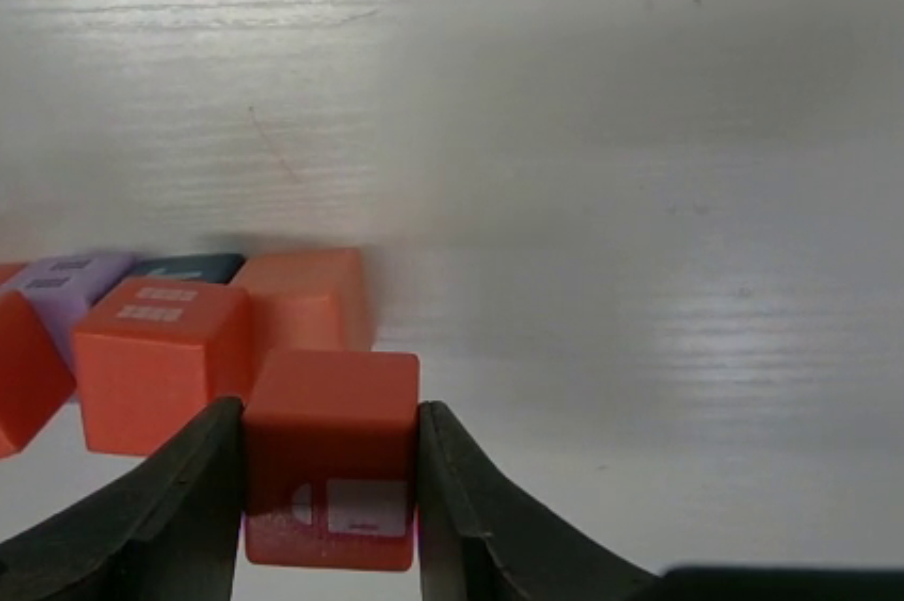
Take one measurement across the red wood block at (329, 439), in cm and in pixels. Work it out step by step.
Real size ~ 3.7 cm
Edge pixels: (325, 566), (333, 353)
Apparent size = sqrt((333 - 325)**2 + (566 - 353)**2) = 213 px
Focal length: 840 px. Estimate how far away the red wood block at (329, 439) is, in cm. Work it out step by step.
Depth = focal length * real size / apparent size = 840 * 3.7 / 213 = 14.6 cm
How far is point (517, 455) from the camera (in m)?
0.232
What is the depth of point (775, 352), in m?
0.209
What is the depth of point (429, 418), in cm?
13.0
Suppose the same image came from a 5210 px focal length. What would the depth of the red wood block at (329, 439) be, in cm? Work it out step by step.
Depth = focal length * real size / apparent size = 5210 * 3.7 / 213 = 90.5 cm
